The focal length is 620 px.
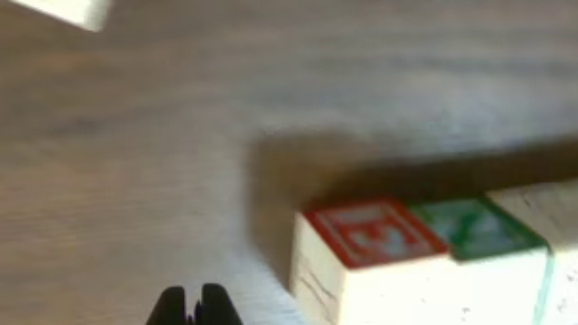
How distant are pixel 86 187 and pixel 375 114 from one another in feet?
0.260

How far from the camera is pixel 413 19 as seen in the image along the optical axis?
0.164 meters

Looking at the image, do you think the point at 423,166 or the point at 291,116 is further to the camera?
the point at 423,166

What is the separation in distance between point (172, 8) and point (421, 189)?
0.094 metres

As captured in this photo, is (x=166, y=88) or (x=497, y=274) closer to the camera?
(x=166, y=88)

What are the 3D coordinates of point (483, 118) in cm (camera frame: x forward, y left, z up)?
(18.8, -5.5, 1.3)

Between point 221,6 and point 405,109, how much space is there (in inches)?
2.44

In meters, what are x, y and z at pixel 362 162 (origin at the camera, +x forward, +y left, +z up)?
(0.178, -0.020, 0.000)

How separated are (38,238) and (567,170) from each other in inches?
6.39

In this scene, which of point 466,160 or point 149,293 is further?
point 466,160

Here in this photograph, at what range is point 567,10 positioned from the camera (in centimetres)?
18.2

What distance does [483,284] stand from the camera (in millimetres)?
172

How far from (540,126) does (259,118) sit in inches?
3.59

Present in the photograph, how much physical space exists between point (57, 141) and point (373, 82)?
83 millimetres

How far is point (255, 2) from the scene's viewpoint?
145 mm

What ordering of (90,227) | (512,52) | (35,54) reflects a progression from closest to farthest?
1. (35,54)
2. (90,227)
3. (512,52)

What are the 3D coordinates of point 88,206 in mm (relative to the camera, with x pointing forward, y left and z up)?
(151, 50, -11)

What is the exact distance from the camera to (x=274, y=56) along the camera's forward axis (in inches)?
6.03

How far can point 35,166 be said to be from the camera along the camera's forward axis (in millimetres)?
141

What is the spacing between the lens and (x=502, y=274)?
0.568 feet

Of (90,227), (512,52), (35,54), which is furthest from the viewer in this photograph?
(512,52)

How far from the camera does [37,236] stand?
0.149 meters

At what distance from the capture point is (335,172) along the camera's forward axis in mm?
176
